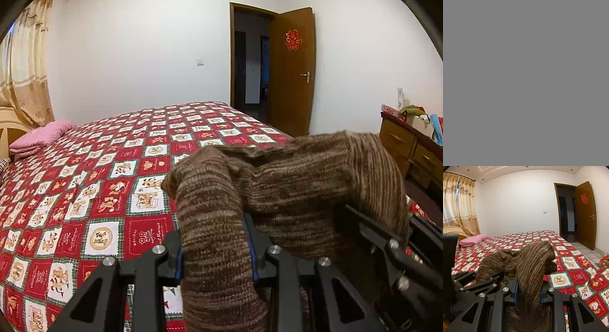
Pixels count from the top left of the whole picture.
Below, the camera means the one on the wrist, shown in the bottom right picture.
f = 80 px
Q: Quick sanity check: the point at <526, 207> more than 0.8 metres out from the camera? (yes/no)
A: yes
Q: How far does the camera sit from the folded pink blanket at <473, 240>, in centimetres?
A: 126.2 centimetres
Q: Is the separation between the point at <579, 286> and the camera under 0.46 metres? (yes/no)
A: yes
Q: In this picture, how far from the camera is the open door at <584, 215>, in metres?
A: 1.795 metres
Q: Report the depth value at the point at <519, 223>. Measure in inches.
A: 89.2 inches
